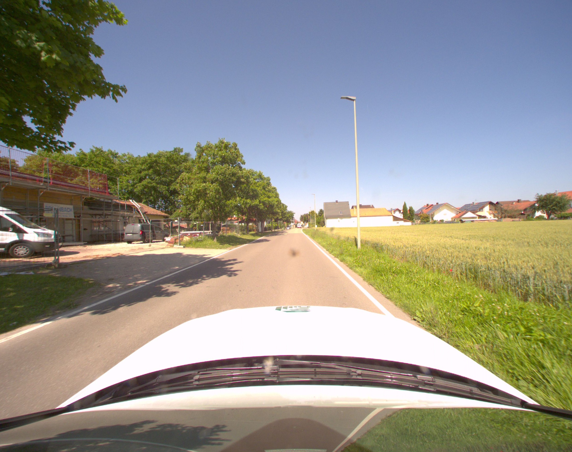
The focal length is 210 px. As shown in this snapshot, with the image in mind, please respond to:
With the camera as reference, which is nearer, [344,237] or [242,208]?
[344,237]

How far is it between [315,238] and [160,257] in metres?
14.3

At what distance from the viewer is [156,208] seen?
37650 mm

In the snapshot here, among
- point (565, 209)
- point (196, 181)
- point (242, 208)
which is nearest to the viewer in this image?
point (196, 181)

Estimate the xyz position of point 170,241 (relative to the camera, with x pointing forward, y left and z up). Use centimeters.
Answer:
(1994, 1114, -152)

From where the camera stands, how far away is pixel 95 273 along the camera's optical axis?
269 inches

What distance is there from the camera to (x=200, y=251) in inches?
503

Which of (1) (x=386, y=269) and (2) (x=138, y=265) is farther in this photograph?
(2) (x=138, y=265)

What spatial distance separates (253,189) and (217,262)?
65.2 ft

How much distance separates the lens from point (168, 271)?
7.65m

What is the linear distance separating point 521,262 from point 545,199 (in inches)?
4489

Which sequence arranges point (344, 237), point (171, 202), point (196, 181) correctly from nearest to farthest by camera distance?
point (196, 181) → point (344, 237) → point (171, 202)

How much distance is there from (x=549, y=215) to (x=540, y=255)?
112m

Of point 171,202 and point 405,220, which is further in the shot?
point 405,220

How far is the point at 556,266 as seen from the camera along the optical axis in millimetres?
4072

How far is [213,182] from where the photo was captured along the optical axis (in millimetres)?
16060

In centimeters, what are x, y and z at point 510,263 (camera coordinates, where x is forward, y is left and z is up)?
(450, -463, -80)

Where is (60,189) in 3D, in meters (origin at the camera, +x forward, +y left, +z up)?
(16.15, 17.34, 2.63)

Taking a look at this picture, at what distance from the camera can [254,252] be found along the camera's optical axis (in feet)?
40.5

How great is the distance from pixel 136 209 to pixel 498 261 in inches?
1343

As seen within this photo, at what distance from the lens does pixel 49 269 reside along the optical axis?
6986 mm

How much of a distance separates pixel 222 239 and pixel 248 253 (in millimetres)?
9977

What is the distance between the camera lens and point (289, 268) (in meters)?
7.53
